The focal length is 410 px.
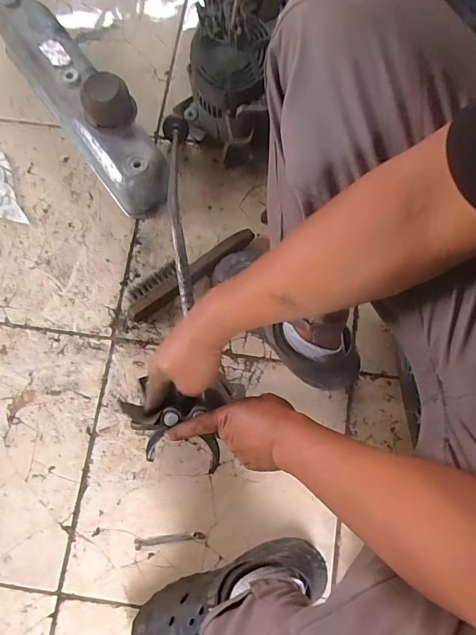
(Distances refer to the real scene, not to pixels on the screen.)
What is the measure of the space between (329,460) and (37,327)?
58.1cm

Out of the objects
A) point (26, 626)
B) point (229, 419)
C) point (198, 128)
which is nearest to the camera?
point (229, 419)

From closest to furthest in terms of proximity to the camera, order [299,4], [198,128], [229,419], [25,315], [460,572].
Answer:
[460,572] → [299,4] → [229,419] → [25,315] → [198,128]

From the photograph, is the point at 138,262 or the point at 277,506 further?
the point at 138,262

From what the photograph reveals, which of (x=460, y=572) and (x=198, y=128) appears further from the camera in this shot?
(x=198, y=128)

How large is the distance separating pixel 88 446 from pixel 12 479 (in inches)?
4.94

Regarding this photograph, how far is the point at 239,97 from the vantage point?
679 millimetres

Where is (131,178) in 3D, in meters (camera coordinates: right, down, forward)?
(-0.170, -0.214, 0.706)

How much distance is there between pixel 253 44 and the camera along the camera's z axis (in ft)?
2.195

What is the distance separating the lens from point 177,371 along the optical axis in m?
0.403

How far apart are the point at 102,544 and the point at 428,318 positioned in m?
0.555

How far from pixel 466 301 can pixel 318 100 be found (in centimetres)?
18.9

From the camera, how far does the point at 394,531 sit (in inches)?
9.15

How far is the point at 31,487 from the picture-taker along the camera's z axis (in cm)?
61.2

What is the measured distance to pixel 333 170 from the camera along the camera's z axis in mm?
353

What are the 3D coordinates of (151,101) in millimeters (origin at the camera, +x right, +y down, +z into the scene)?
(-165, -407, 875)

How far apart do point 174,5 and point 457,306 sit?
0.954m

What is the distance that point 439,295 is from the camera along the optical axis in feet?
1.100

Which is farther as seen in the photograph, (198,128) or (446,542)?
(198,128)

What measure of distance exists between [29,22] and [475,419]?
95.4cm

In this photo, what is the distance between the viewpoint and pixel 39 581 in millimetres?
563

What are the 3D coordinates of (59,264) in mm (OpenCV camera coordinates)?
(-309, -82, 743)

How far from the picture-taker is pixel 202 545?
1.885ft
